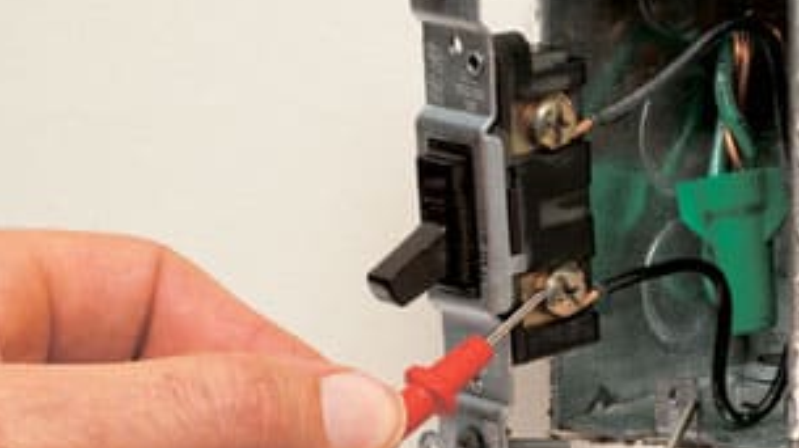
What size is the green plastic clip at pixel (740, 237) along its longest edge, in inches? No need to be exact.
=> It's 1 in long.
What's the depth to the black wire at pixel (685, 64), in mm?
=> Close to 567 mm.
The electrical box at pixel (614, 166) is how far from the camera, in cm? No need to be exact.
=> I'd estimate 57 cm.
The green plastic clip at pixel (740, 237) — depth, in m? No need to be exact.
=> Roughly 0.56 m.
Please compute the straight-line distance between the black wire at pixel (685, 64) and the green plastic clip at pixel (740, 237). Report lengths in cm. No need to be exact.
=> Somewhere around 3 cm.
